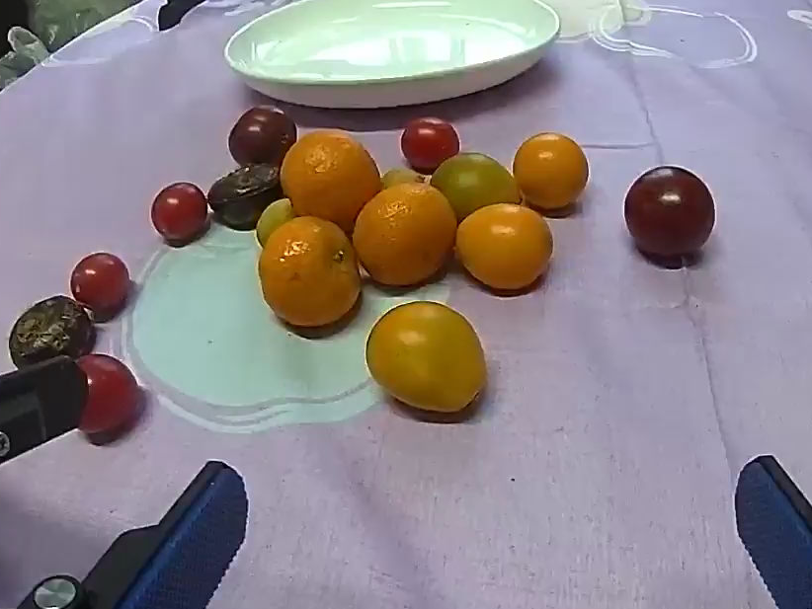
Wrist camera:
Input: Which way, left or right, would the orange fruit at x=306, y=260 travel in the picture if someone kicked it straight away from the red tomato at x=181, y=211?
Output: right
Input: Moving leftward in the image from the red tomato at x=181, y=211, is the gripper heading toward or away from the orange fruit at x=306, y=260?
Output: away from
